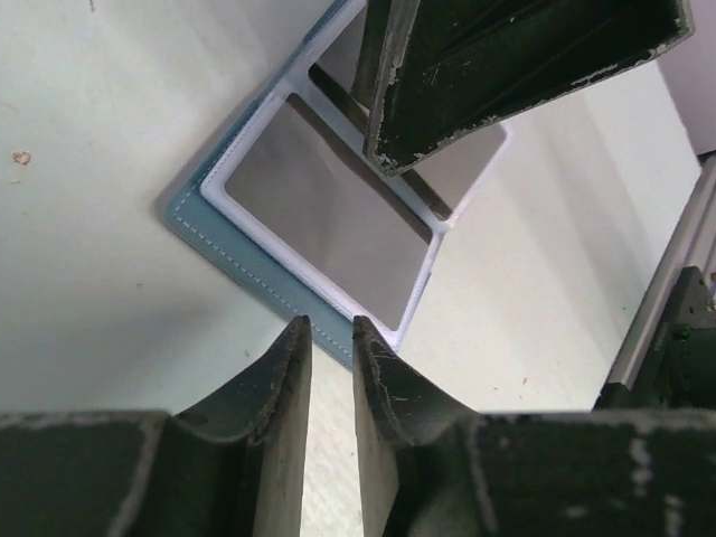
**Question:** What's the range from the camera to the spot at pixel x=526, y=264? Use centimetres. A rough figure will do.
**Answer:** The camera sees the spot at pixel x=526, y=264 at a depth of 27 centimetres.

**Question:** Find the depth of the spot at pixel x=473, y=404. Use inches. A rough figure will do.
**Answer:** The estimated depth of the spot at pixel x=473, y=404 from the camera is 9 inches.

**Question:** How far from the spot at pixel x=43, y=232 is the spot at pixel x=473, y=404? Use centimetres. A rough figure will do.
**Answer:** Straight-line distance, the spot at pixel x=473, y=404 to the spot at pixel x=43, y=232: 19 centimetres.

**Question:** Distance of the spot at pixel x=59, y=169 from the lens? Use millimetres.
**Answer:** The range from the camera to the spot at pixel x=59, y=169 is 133 millimetres.

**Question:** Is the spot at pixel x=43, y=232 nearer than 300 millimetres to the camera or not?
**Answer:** Yes.

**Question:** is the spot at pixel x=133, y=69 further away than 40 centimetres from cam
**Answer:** No.

